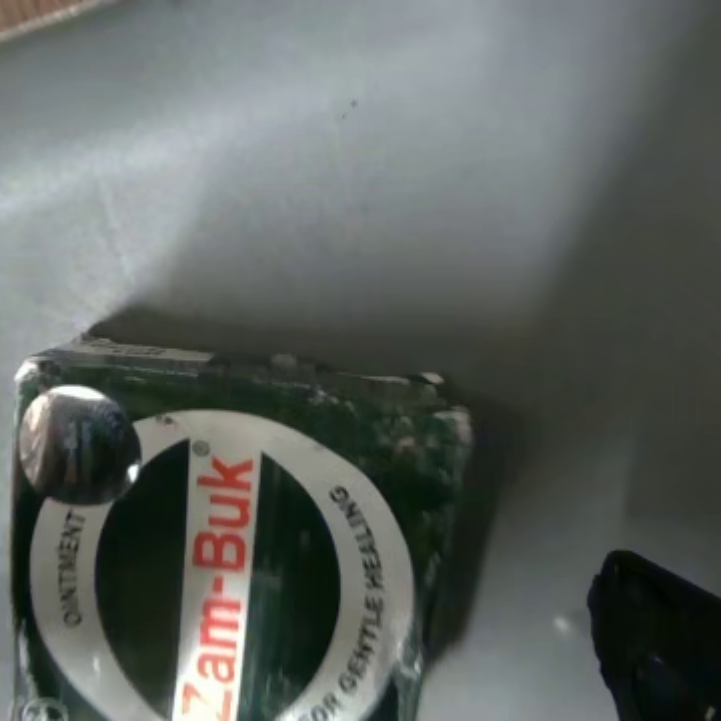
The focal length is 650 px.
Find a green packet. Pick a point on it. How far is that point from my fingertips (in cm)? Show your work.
Where the fingertips would meet: pixel (260, 591), depth ~ 9.5 cm
Green packet: pixel (225, 597), depth ~ 8.8 cm
Forward = object depth - fingertip depth = 8.8 - 9.5 = -0.7 cm
Right of the fingertips ~ -0.5 cm
Down from the fingertips ~ -0.2 cm
Straight-line distance = sqrt(forward**2 + right**2 + down**2) = sqrt((-0.7)**2 + (-0.5)**2 + (-0.2)**2) = 0.9 cm
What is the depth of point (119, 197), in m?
0.11
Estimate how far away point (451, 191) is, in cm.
10.8
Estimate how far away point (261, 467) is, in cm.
8.6
